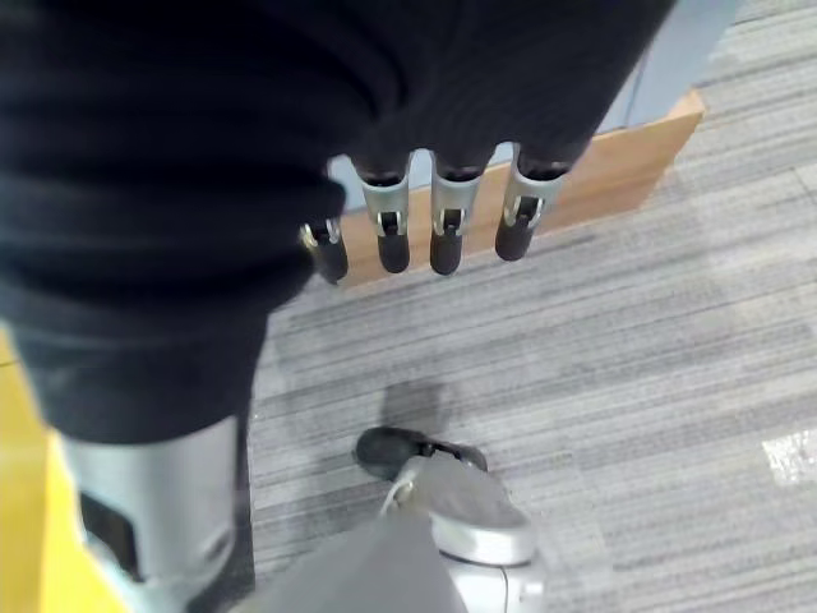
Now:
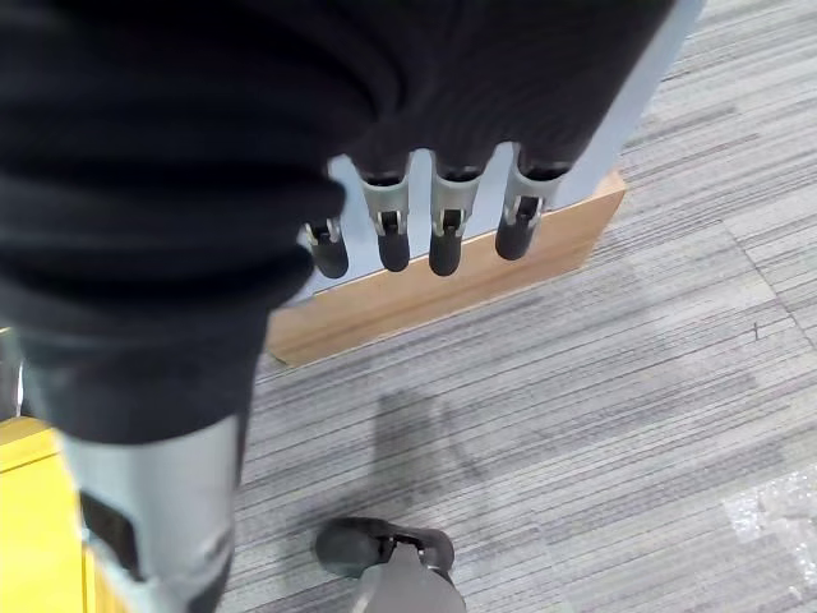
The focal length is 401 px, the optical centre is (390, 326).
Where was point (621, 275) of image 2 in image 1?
[681, 217]
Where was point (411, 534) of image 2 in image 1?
[449, 445]
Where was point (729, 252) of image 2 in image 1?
[798, 201]
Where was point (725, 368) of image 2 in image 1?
[782, 316]
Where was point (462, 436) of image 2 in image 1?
[504, 364]
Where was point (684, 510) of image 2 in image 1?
[723, 449]
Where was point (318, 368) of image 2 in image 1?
[365, 292]
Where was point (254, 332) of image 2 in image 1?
on the gripper
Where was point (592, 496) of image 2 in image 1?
[630, 429]
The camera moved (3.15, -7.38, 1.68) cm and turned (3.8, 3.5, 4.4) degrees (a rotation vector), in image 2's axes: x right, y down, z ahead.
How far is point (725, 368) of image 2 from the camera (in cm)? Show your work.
Same point in image 1: (782, 316)
Lens distortion: small
Without the rotation = (782, 316) rotated by (-3.8, -3.5, -4.4) degrees = (735, 315)
Disparity in y = 315 - 368 = -53 px
Pixels from centre = 315 - 326 = -11 px
Depth = (focal length · move down - pixels from centre · move ahead) / disparity = (401 · (-7.38) - (-11) · 1.68) / (-53) = (-2959.38 - (-18.48)) / (-53) = -2940.9 / (-53) = 55.5 cm
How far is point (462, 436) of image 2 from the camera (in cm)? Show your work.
Same point in image 1: (504, 364)
Lens distortion: small
Without the rotation = (504, 364) rotated by (-3.8, -3.5, -4.4) degrees = (482, 382)
Disparity in y = 382 - 436 = -54 px
Pixels from centre = 382 - 326 = 56 px
Depth = (focal length · move down - pixels from centre · move ahead) / disparity = (401 · (-7.38) - 56 · 1.68) / (-54) = (-2959.38 - 94.08) / (-54) = -3053.46 / (-54) = 56.5 cm
